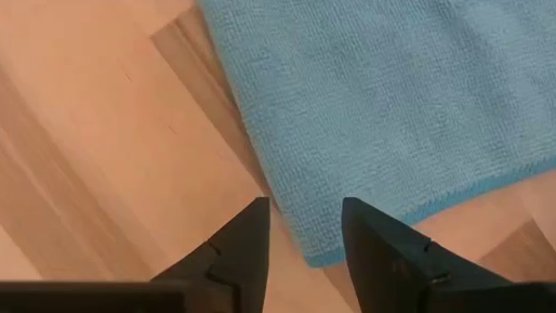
- the point at (140, 99) depth value: 13.9 centimeters
- the point at (232, 43) z-depth: 14.1 centimeters
- camera range to the point at (378, 242): 8.0 centimeters
- farther target (the point at (166, 153), the point at (354, 277)): The point at (166, 153)
- distance from the point at (354, 277) to the point at (232, 43): 9.8 centimeters
